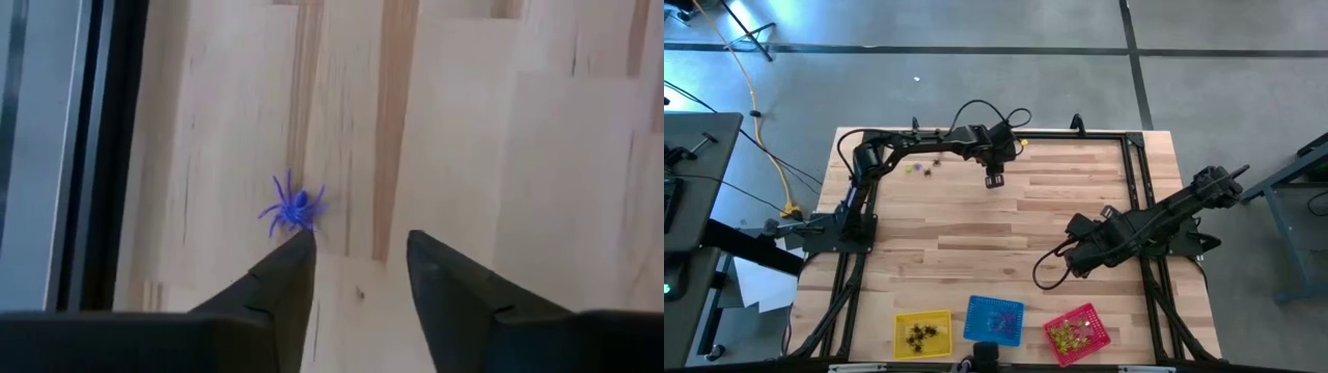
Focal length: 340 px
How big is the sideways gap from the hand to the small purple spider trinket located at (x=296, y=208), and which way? left by 3 centimetres
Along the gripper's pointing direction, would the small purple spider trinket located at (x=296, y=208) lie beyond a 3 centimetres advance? yes
